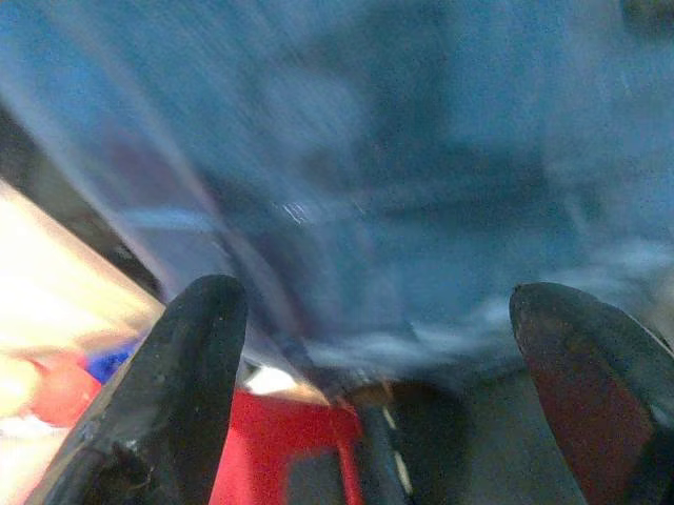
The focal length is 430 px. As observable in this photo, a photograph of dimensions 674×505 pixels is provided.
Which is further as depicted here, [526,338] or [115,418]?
[526,338]

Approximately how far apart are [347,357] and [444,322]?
12.4cm

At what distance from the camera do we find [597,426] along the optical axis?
7.0 cm

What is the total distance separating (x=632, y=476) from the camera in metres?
0.063

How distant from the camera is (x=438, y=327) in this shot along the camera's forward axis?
0.418 meters

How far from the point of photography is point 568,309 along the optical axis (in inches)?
3.17

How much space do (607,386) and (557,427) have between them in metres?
0.019

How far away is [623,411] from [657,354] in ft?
0.039

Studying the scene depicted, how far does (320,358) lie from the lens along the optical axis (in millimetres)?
481

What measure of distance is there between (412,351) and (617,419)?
40.2cm

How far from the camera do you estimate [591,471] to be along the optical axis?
72 millimetres

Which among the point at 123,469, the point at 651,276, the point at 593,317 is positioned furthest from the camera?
the point at 651,276

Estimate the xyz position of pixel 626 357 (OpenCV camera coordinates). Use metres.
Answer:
(0.044, 0.017, 0.066)

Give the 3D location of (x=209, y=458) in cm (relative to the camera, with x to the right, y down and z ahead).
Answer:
(-2.2, 3.5, 7.0)

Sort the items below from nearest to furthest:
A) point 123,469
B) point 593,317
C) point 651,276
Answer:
point 123,469, point 593,317, point 651,276

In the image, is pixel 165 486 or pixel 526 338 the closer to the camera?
pixel 165 486

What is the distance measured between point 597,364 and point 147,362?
0.071 metres

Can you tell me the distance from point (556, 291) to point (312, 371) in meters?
0.469

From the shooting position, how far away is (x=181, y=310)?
7.7cm

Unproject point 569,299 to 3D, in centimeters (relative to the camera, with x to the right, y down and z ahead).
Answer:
(4.5, 1.0, 8.4)

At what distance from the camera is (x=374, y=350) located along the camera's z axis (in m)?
0.458

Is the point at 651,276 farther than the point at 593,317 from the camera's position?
Yes

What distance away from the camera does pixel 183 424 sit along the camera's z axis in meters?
0.062
